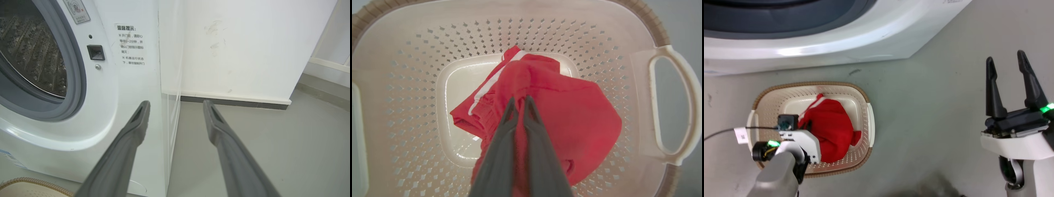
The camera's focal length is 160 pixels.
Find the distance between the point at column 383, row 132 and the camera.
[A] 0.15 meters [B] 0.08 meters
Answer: [A]
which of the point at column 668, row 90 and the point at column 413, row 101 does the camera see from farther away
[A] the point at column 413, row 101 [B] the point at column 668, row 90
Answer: [B]
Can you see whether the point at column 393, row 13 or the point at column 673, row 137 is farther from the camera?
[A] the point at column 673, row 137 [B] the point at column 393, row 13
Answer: [A]
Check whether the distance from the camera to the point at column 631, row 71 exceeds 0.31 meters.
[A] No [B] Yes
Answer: [A]
